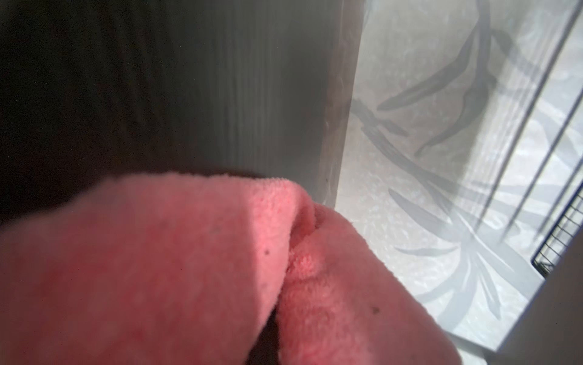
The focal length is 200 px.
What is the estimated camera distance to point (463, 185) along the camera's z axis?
1.072 ft

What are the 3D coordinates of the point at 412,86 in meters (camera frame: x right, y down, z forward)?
(0.195, -0.138, 0.313)

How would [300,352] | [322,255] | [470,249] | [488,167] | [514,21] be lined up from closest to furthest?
[300,352] → [322,255] → [514,21] → [488,167] → [470,249]

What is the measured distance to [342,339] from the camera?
0.063 metres

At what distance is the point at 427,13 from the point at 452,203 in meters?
0.268

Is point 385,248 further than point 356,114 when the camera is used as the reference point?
Yes

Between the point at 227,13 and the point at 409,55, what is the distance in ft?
1.115

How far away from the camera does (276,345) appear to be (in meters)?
0.072

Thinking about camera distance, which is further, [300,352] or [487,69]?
[487,69]

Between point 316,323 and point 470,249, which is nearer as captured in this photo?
point 316,323

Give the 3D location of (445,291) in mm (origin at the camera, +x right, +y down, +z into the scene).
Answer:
(309, 194, 394)

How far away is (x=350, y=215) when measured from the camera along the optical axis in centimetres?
42.4

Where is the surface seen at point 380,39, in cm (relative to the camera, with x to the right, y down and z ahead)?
(14.3, -20.3, 31.0)

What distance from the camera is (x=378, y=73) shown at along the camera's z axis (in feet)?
1.066

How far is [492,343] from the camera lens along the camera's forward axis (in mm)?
389

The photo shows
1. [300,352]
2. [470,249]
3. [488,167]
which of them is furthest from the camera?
[470,249]

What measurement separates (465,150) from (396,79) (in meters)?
0.146

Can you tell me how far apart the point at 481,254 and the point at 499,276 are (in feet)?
0.153

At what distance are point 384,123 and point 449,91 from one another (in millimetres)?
91

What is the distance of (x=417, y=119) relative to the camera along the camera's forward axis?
324mm

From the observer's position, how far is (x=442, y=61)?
28.9cm

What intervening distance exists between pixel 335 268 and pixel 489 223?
397mm

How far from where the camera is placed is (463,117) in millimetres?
300
